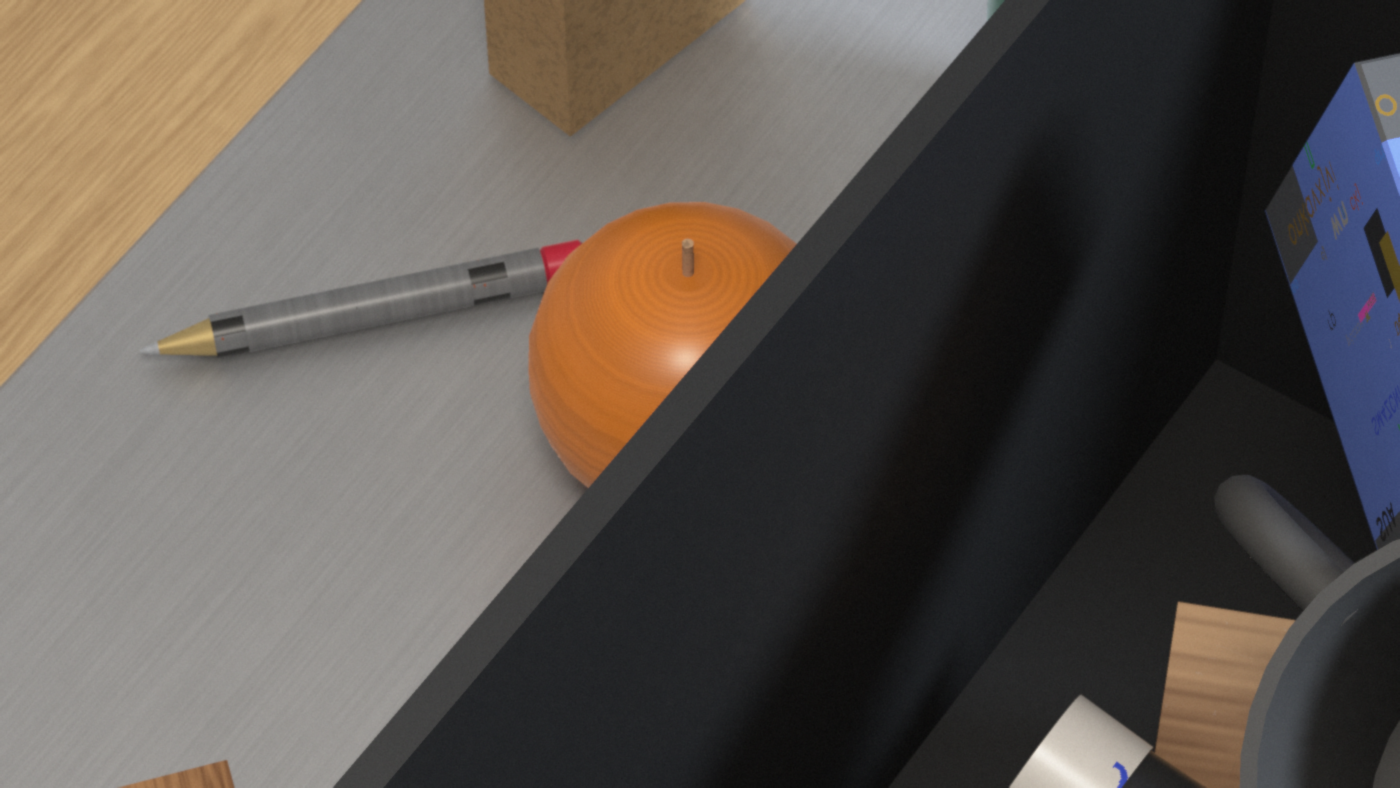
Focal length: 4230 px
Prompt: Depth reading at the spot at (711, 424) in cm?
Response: 69.9 centimetres.

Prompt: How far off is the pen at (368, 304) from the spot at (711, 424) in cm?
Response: 28.2 centimetres.

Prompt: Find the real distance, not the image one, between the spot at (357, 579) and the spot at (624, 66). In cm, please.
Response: 15.0 centimetres.

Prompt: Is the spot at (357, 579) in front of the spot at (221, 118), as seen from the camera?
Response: Yes.

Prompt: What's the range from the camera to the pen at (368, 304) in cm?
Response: 96.9 centimetres.

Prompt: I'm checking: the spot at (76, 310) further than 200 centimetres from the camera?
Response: No.

